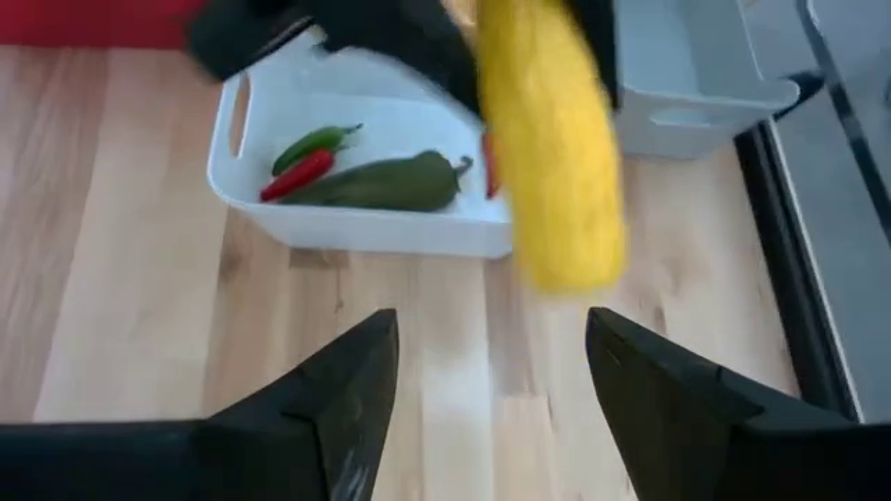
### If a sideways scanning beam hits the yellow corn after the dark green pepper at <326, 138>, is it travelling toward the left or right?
right

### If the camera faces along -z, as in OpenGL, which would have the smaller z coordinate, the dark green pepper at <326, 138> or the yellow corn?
the dark green pepper

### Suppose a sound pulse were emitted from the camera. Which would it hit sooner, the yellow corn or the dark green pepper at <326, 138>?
the yellow corn

